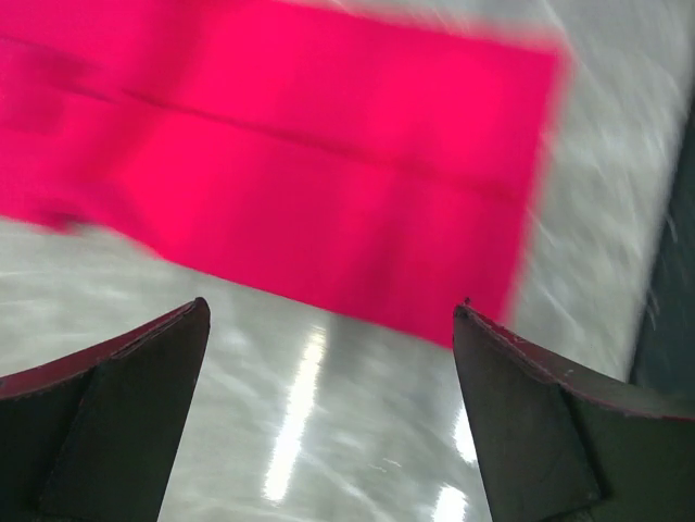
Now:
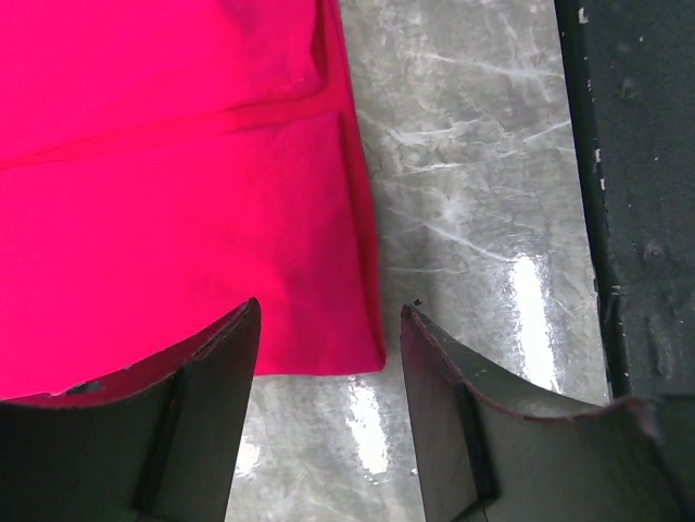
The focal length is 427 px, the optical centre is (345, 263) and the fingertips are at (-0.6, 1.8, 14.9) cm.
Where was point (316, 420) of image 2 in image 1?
[431, 378]
